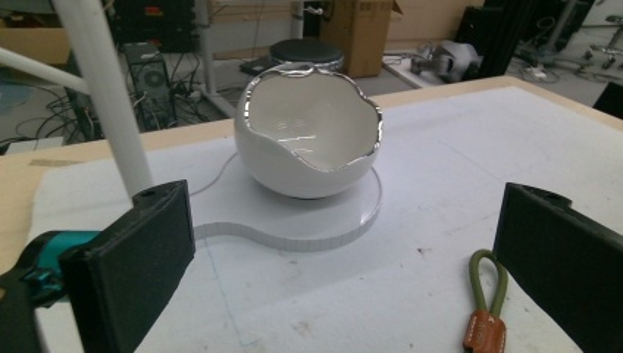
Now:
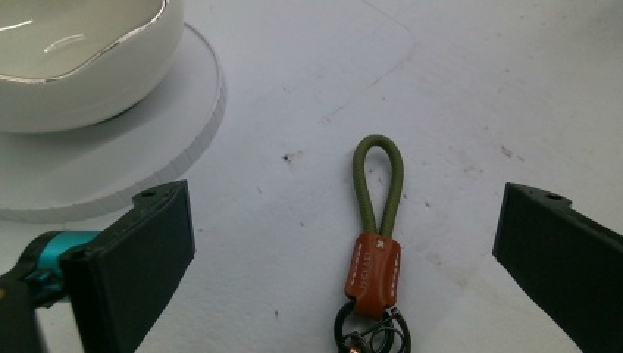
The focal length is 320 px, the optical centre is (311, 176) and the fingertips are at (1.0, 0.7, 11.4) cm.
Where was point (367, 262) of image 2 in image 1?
[481, 328]
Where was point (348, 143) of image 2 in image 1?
[465, 252]
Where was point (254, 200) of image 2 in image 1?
[398, 270]
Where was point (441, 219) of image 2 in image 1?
[538, 323]
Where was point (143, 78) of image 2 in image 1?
[341, 184]
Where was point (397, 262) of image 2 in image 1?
[503, 336]
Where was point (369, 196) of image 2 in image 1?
[481, 288]
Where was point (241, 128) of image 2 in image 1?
[390, 225]
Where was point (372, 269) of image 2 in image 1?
[485, 334]
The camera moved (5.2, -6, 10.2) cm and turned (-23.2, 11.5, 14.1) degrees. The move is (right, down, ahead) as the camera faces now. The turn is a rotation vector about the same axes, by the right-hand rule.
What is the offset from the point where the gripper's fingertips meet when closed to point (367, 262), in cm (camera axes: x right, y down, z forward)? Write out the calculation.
In image 1: (481, 328)
Lens distortion: small
Corrected for the turn = (481, 328) rotated by (23.2, -11.5, -14.1) degrees = (409, 152)
Disparity in y = 152 - 262 = -110 px
Pixels from centre = 152 - 176 = -24 px
Depth = (focal length * move down - pixels from centre * move ahead) / disparity = (320 * (-6) - (-24) * 10.2) / (-110) = (-1920 - (-244.8)) / (-110) = -1675.2 / (-110) = 15.2 cm
Right of the camera = (x - centre x) * depth / focal length = (367 - 311) * 15.2 / 320 = 2.7 cm
Down from the camera = (y - centre y) * depth / focal length = (262 - 176) * 15.2 / 320 = 4.1 cm
Offset = (right, down, depth) - fingertips = (2.7, 4.1, 15.2) - (1.0, 0.7, 11.4) = (1.7, 3.4, 3.8) cm
Between the fingers? no
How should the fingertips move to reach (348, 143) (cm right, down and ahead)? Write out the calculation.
In image 1: (465, 252)
Lens distortion: small
Corrected for the turn = (465, 252) rotated by (23.2, -11.5, -14.1) degrees = (390, 91)
Disparity in y = 91 - 143 = -52 px
Pixels from centre = 91 - 176 = -85 px
Depth = (focal length * move down - pixels from centre * move ahead) / disparity = (320 * (-6) - (-85) * 10.2) / (-52) = (-1920 - (-867)) / (-52) = -1053 / (-52) = 20.2 cm
Right of the camera = (x - centre x) * depth / focal length = (348 - 311) * 20.2 / 320 = 2.3 cm
Down from the camera = (y - centre y) * depth / focal length = (143 - 176) * 20.2 / 320 = -2.1 cm
Offset = (right, down, depth) - fingertips = (2.3, -2.1, 20.2) - (1.0, 0.7, 11.4) = (1.3, -2.8, 8.8) cm
Between the fingers? no
